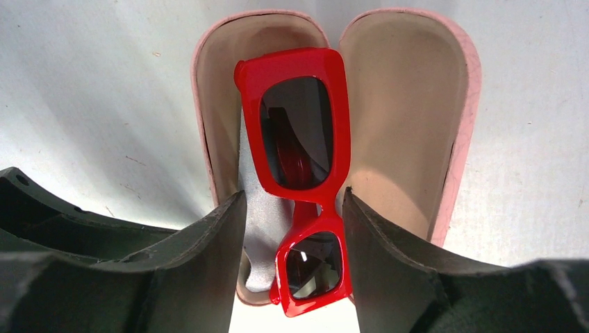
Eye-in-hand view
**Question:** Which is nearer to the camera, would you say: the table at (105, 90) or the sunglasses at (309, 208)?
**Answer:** The sunglasses.

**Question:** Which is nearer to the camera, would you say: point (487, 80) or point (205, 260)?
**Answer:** Point (205, 260).

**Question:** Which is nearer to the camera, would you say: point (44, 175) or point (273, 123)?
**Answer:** Point (273, 123).

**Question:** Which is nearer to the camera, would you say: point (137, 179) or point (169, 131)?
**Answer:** Point (169, 131).

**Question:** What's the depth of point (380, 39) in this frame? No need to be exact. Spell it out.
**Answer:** One hundred eighteen millimetres.

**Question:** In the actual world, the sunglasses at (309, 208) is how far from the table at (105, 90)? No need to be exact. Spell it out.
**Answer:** One hundred forty-eight millimetres.

